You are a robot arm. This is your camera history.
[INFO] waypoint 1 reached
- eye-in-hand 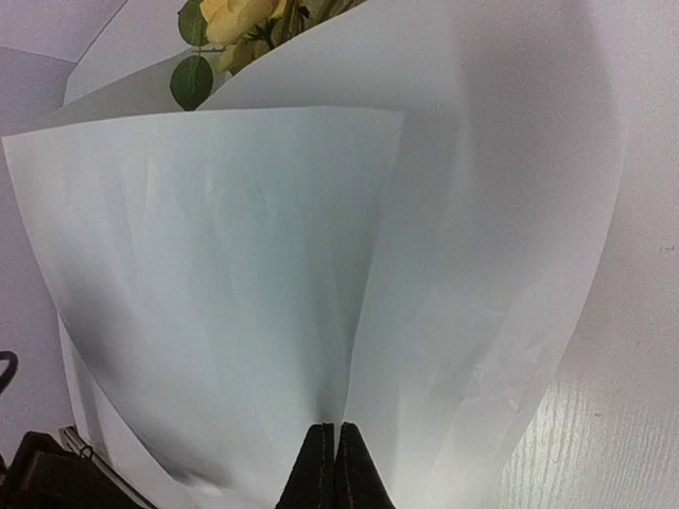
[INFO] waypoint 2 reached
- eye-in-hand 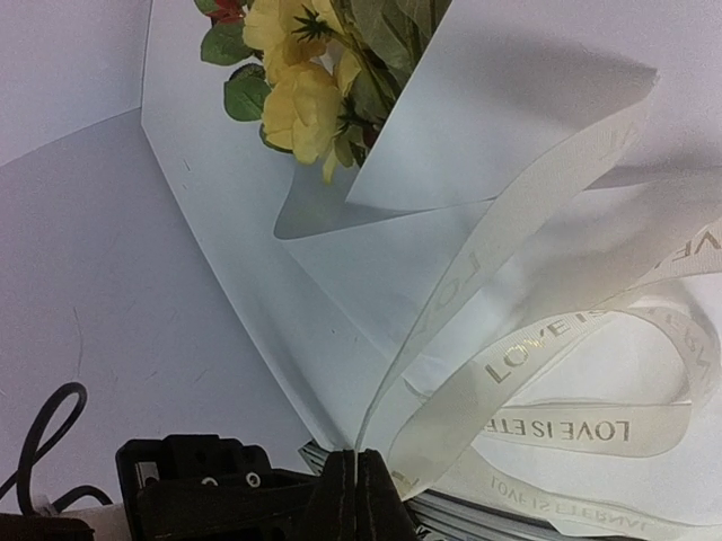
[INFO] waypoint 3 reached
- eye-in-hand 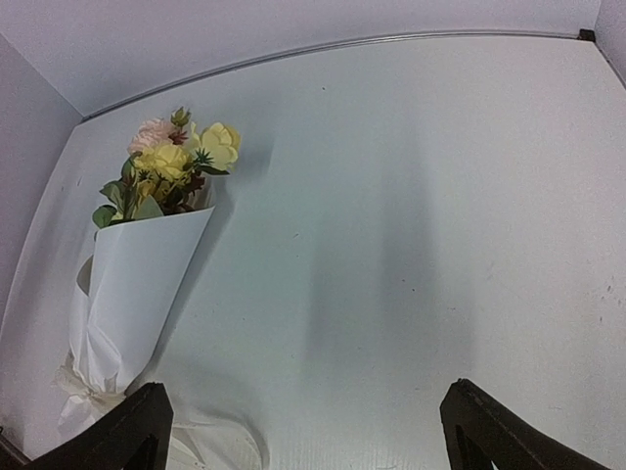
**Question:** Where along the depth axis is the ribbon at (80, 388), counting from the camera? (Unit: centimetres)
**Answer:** 28 centimeters

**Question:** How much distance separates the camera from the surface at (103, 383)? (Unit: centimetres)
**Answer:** 28 centimeters

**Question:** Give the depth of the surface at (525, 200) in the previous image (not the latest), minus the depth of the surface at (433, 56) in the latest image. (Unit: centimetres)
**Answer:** -30 centimeters

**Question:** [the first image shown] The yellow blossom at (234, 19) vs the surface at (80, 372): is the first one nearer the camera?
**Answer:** Yes

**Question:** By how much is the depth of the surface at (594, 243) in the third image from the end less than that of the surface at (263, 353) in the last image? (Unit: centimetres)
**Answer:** 19 centimeters

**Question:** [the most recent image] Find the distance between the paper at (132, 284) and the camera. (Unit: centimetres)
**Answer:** 29 centimeters

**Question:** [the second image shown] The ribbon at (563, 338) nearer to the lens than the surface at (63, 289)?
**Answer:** Yes

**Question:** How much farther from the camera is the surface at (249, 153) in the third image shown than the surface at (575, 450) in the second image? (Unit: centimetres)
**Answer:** 28 centimeters

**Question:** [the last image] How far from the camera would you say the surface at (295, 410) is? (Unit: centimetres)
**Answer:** 28 centimeters

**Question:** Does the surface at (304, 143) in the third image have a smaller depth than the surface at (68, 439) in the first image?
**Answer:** Yes

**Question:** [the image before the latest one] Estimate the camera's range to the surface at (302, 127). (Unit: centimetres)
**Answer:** 16 centimeters

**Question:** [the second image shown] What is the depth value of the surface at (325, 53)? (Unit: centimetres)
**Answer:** 18 centimeters

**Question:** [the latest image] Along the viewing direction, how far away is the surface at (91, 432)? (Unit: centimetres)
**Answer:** 6 centimeters

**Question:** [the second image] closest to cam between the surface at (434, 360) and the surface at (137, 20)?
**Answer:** The surface at (434, 360)

